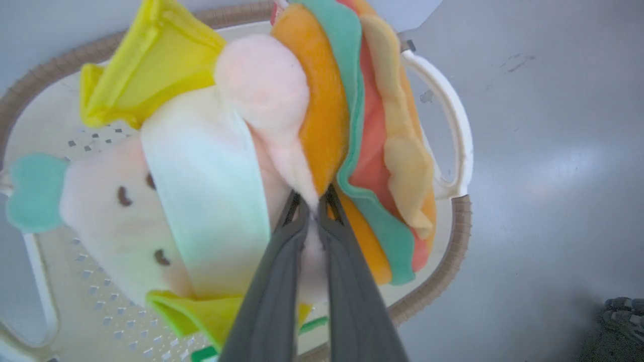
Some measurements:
Q1. Work out how far the spot at (493,175) is from the camera's viewpoint. Answer in metres. Number only.
A1. 0.365

Q2. Estimate how far from the lens the spot at (159,331) is. Answer in metres. Number only.
A2. 0.186

Q3. Find the distance between the spot at (534,334) and the spot at (493,175). Answer in metres. Number only.
A3. 0.244

Q4. Let me know the depth of the spot at (474,40). Answer in metres. Number only.
A4. 0.388

Q5. Is the spot at (473,86) less than 0.8 metres out from the lens? Write 1 for yes and 0 for no.
A5. 1

Q6. What is the distance between the camera and the spot at (467,24), in metres? Number only.
A6. 0.389

